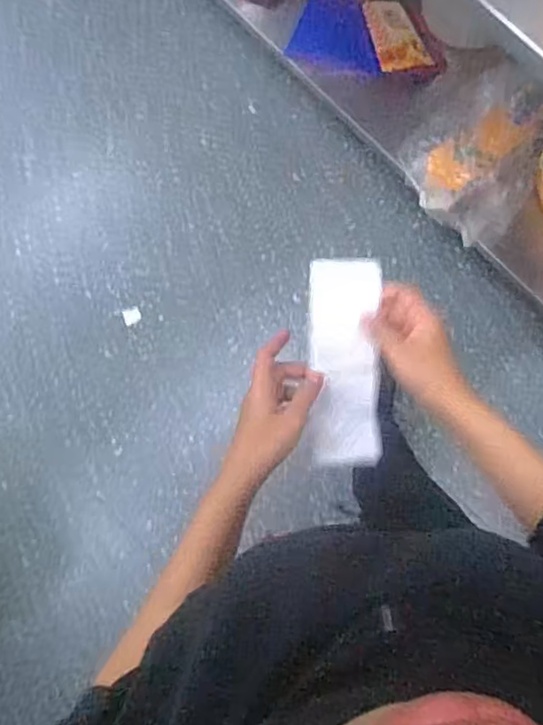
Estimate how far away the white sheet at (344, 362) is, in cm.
56.5
